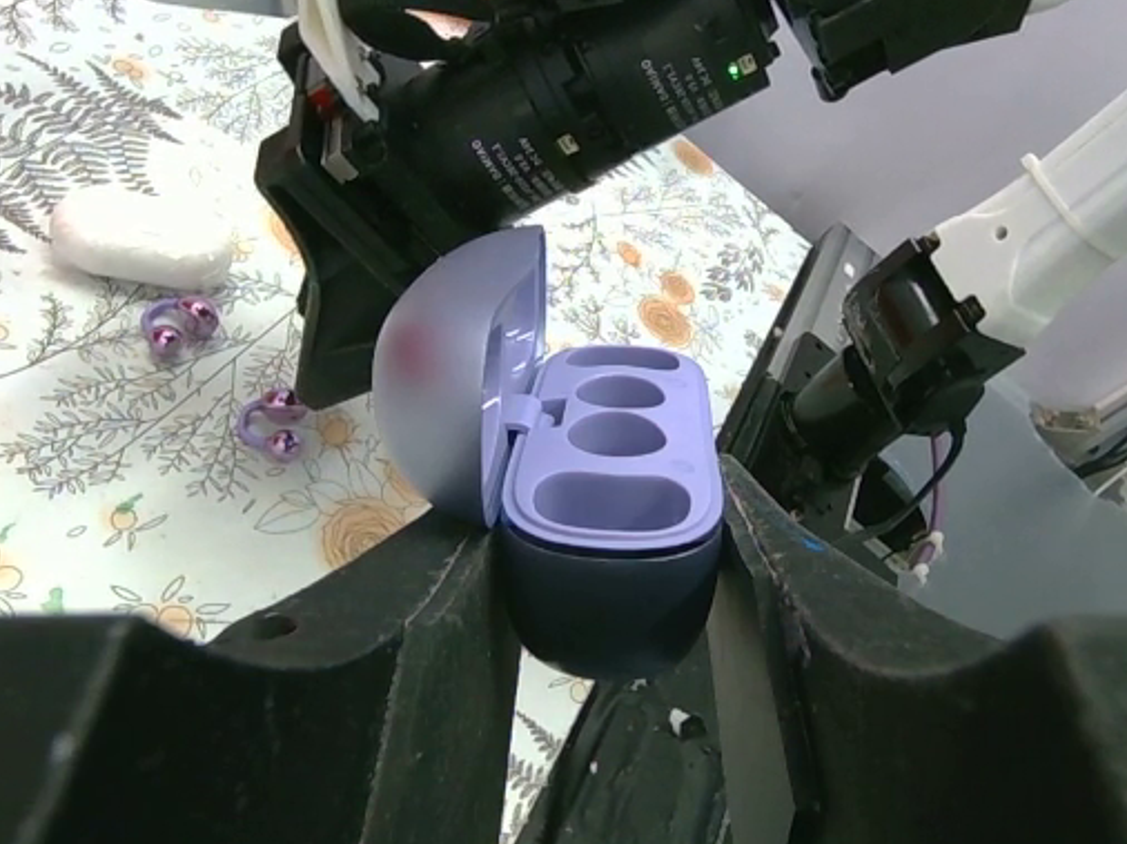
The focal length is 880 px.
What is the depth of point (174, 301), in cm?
36.1
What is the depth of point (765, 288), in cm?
65.2
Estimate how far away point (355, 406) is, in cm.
38.6
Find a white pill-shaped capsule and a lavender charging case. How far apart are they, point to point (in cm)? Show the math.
White pill-shaped capsule: at (168, 243), depth ≈ 35.3 cm
Lavender charging case: at (580, 455), depth ≈ 11.0 cm
Gap in the image plane ≈ 19.0 cm
Depth gap = 35.3 - 11.0 = 24.3 cm
Distance = √(gap in the image plane² + depth gap²) = √(19.0² + 24.3²) = 30.8 cm
